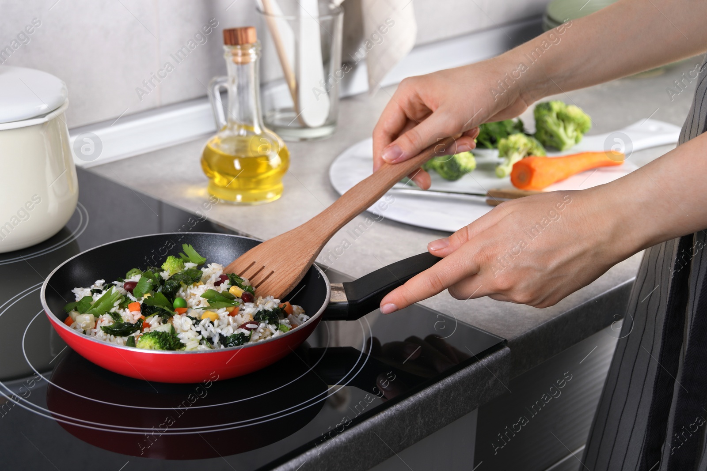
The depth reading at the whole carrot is 46.3 inches.
